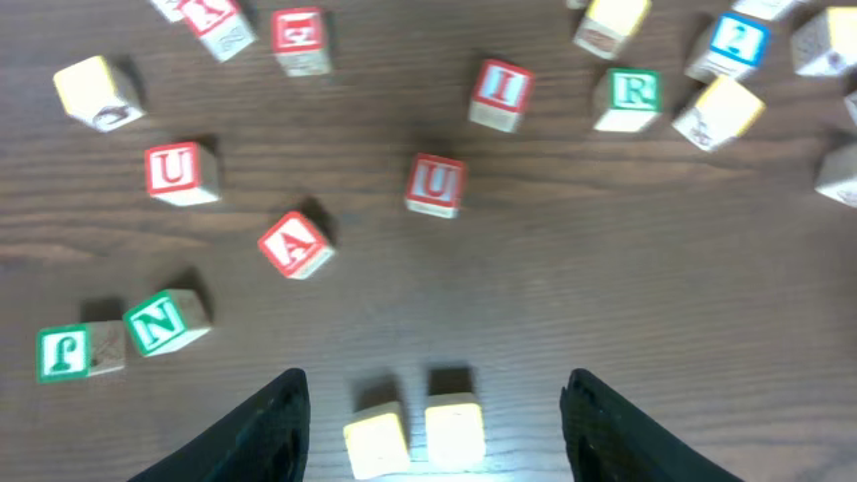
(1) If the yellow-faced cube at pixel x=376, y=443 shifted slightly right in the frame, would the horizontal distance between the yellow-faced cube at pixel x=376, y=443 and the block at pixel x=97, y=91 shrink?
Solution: no
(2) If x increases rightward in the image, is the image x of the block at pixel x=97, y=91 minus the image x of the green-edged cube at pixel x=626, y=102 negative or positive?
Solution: negative
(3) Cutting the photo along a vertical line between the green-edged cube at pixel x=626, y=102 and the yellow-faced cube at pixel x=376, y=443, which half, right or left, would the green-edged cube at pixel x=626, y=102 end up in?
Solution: right
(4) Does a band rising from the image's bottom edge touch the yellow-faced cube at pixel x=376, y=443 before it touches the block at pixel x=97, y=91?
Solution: yes
